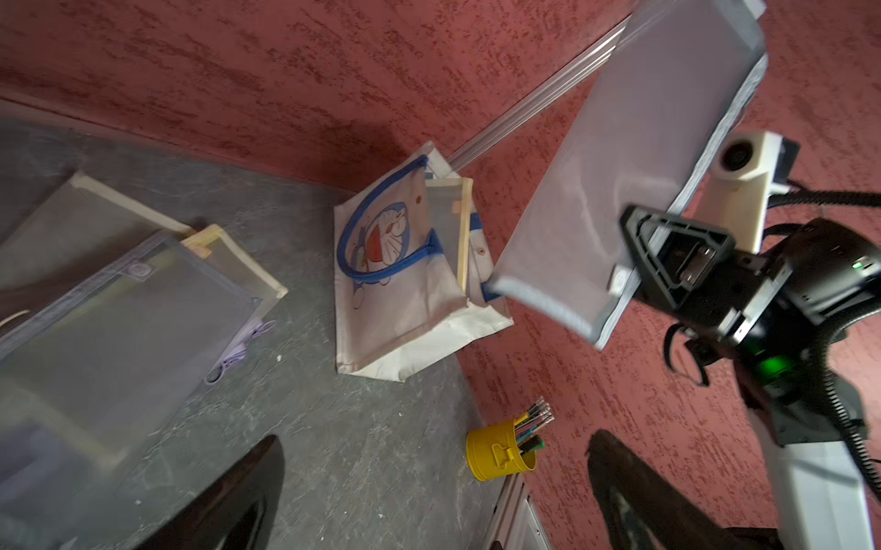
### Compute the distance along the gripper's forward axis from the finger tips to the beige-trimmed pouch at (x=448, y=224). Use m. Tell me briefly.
Still 0.435 m.

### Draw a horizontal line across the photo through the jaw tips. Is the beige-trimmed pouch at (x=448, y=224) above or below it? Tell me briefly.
The beige-trimmed pouch at (x=448, y=224) appears above the jaw tips in the photo.

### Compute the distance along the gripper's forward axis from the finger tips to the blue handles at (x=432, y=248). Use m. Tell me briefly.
Still 0.307 m.

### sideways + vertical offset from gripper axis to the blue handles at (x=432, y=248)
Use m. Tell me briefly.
You'd move 0.006 m left and 0.066 m down.

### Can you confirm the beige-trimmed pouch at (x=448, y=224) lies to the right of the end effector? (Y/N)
Y.

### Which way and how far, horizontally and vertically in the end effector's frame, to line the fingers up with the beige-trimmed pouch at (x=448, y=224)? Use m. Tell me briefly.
It's 0.019 m right and 0.079 m down.

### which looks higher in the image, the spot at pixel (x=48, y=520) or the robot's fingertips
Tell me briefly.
The robot's fingertips are higher in the image.

